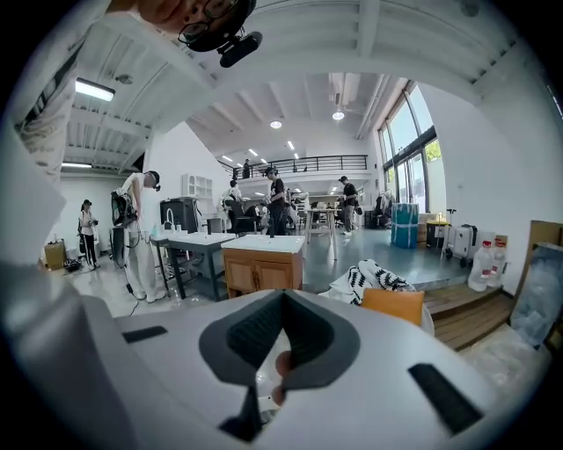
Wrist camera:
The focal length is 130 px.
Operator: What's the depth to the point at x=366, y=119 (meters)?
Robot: Approximately 4.000 m.
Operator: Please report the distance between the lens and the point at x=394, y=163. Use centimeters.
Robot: Approximately 366.4 cm.
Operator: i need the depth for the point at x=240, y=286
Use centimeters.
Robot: Approximately 95.8 cm.
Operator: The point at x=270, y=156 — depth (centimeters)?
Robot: Approximately 596.9 cm.
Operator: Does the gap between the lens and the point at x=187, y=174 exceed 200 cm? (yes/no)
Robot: Yes.
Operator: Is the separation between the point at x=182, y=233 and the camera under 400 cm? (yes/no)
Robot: Yes.
